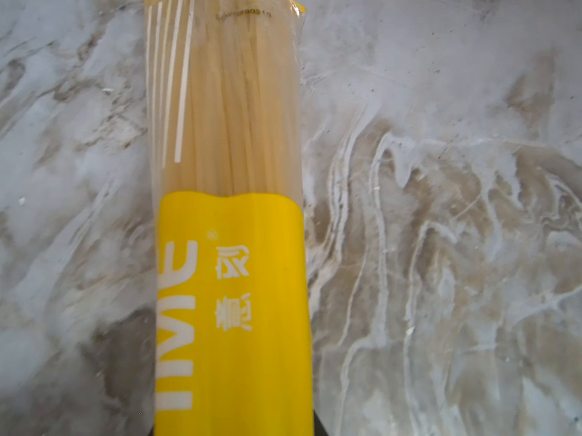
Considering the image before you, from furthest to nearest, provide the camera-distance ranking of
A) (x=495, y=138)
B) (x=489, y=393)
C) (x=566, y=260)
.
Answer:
(x=495, y=138) → (x=566, y=260) → (x=489, y=393)

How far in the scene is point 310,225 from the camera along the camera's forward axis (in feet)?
0.497

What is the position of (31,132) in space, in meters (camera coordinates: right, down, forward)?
(-0.136, -0.042, 0.145)

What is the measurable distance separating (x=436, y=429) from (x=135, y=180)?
169mm

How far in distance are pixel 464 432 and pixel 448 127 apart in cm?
14.0

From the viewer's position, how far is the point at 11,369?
0.104 m

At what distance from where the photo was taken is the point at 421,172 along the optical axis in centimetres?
17.4

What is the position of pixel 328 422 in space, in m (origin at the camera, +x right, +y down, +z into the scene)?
(0.014, 0.077, 0.119)

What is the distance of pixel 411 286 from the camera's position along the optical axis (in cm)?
14.8

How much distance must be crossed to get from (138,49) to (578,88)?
0.253 metres

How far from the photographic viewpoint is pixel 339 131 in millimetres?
176

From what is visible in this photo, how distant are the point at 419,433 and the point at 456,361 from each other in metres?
0.033

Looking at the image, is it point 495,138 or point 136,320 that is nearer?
point 136,320

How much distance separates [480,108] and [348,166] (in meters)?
0.086

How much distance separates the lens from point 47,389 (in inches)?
4.08

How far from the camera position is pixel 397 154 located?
0.176 m

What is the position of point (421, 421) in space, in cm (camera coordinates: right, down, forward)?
(5.2, 7.8, 12.6)

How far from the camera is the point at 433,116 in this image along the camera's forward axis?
189 mm

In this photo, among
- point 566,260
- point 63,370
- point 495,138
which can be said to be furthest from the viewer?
point 495,138

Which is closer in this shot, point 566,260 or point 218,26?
point 218,26

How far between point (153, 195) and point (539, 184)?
7.49 inches

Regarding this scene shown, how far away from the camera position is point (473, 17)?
0.225m

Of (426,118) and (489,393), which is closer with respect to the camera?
(489,393)
